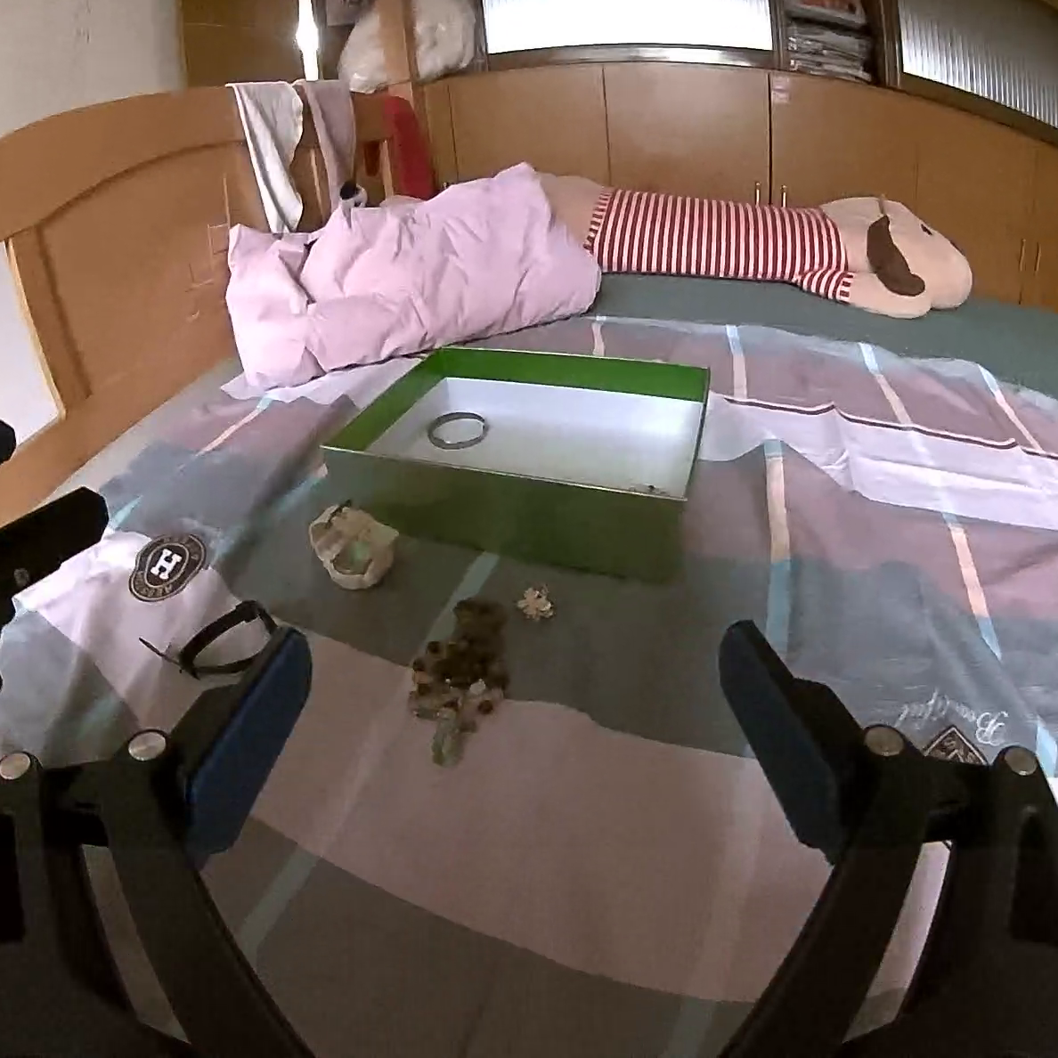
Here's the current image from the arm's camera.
How far into the scene is the green box at (527, 514), counting from the camera? About 14.2 inches.
Tell me the width of the cream watch at (354, 555) in the real world. About 2.5 inches.
Can you tell how far the cream watch at (354, 555) is from the camera? About 14.6 inches.
Find the real distance, not the image one, between the green box at (527, 514) and the cream watch at (354, 555). About 5.0 inches.
Work out how far the small pale trinket at (536, 603) is from the camera's viewpoint. About 13.4 inches.
